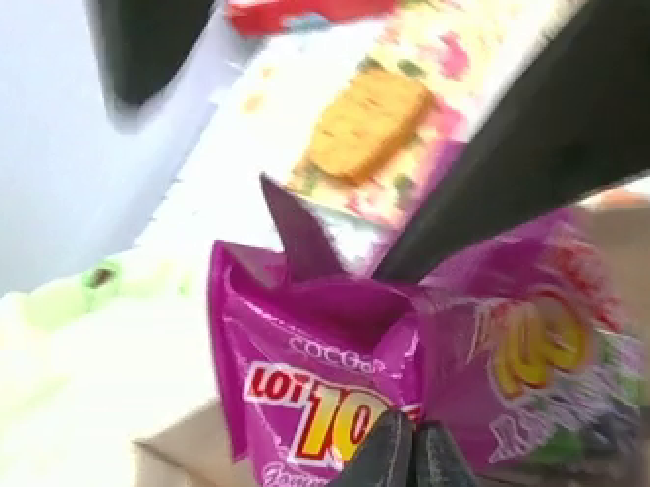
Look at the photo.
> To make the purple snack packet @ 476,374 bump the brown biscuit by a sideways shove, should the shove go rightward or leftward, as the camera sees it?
leftward
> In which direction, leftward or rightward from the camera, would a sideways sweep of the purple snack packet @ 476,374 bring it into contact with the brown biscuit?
leftward
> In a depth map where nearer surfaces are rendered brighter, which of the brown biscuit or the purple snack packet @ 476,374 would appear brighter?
the purple snack packet
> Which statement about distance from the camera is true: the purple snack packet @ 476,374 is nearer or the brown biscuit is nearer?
the purple snack packet is nearer
